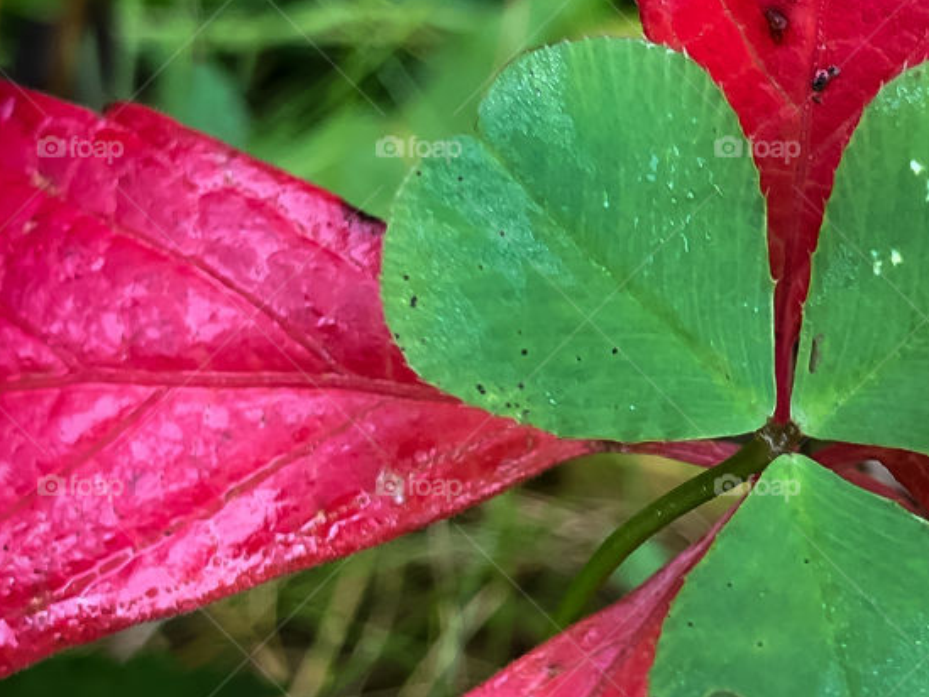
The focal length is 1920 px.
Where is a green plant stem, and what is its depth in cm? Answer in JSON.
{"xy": [660, 520], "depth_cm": 9.7}
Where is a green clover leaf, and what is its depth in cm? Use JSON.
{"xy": [889, 354], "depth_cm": 9.3}
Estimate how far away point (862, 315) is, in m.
0.093
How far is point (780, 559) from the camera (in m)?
0.089
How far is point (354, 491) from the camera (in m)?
0.100
